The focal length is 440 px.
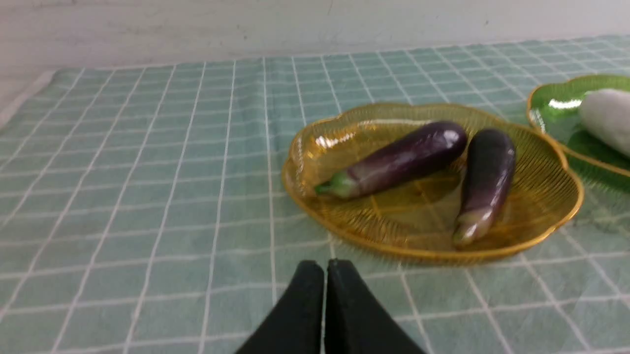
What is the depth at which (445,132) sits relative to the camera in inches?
16.79

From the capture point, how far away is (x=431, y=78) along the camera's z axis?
634 millimetres

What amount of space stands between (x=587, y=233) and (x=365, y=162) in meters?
0.189

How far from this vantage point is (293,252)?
0.352m

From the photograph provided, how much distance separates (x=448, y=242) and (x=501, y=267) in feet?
0.140

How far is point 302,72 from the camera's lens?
67.2 cm

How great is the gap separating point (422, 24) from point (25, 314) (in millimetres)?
676

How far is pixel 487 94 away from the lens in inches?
23.16

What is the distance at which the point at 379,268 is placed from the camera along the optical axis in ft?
1.094

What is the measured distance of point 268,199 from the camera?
41.5cm

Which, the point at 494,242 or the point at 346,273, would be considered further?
the point at 494,242

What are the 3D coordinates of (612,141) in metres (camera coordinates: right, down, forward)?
(0.288, -0.040, 0.435)

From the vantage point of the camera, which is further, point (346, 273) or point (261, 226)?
point (261, 226)

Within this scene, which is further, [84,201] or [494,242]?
[84,201]

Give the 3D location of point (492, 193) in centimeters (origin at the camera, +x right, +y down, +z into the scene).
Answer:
(14.0, 0.9, 35.7)

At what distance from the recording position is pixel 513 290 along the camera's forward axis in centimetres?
31.2

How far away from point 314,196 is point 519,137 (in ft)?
0.685
